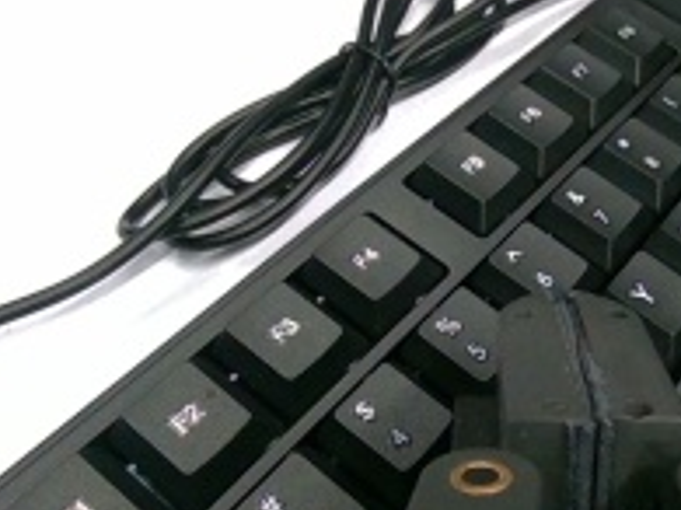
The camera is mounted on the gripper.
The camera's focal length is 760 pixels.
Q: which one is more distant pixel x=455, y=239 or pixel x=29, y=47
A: Pixel x=29, y=47
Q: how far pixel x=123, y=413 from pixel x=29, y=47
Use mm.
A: About 116 mm
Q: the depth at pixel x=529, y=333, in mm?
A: About 92 mm
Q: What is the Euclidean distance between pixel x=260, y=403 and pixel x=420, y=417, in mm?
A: About 25 mm
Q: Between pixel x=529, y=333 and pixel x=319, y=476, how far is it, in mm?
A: About 37 mm
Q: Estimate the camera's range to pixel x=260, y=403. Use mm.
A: About 119 mm
